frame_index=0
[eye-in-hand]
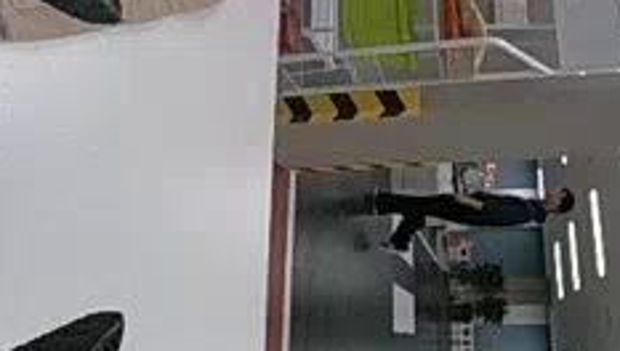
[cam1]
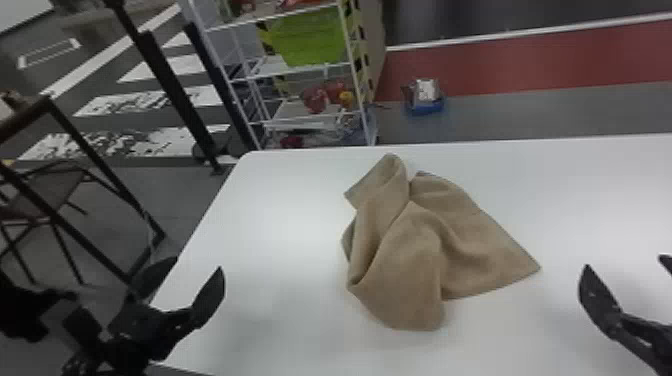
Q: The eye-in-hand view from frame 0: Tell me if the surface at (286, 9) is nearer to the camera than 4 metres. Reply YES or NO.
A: YES
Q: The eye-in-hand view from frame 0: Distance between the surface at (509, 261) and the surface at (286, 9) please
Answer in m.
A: 9.83
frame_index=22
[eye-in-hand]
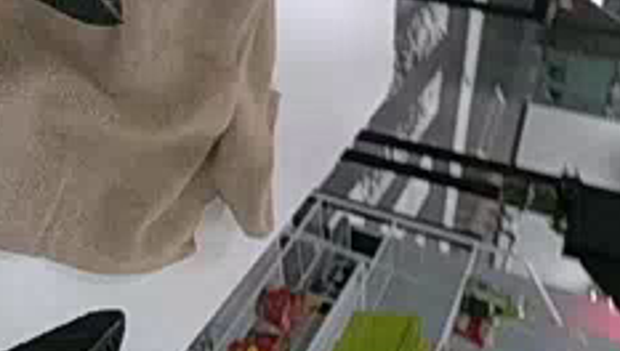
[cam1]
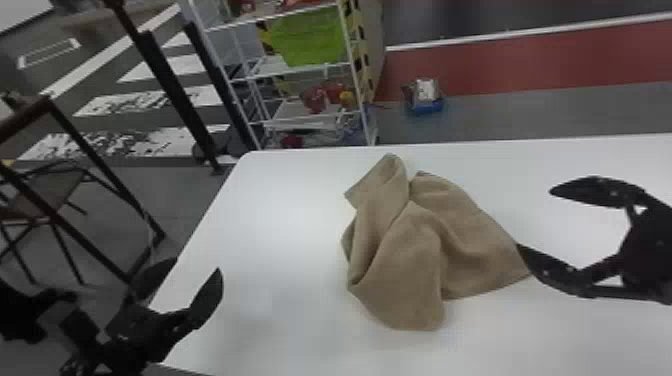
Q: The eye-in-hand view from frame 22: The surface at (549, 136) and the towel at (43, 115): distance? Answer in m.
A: 11.65
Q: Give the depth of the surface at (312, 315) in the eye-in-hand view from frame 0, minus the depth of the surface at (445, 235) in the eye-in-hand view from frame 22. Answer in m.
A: 1.64
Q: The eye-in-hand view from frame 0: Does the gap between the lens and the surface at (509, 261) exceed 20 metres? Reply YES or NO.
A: NO
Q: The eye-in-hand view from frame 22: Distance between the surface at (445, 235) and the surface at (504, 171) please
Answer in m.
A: 0.42
